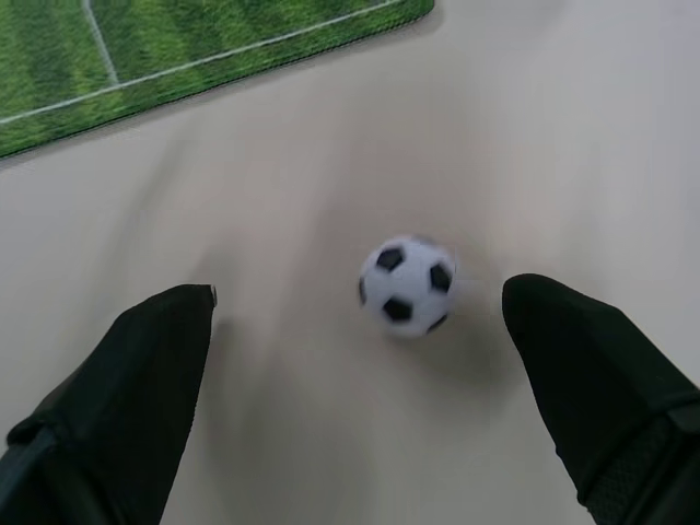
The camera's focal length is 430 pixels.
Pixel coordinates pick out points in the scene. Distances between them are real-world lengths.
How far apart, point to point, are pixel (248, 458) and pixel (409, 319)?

I get 46 millimetres.

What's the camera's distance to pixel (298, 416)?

It's about 99 millimetres away.

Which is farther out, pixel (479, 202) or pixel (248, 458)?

Pixel (479, 202) is deeper.

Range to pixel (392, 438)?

Roughly 96 millimetres.

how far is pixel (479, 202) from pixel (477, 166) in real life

Best guess: 13 millimetres.

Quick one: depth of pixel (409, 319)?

Maybe 89 millimetres.

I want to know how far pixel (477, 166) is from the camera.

Pixel (477, 166) sits about 131 millimetres away.

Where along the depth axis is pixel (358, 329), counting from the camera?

Somewhere near 108 millimetres.

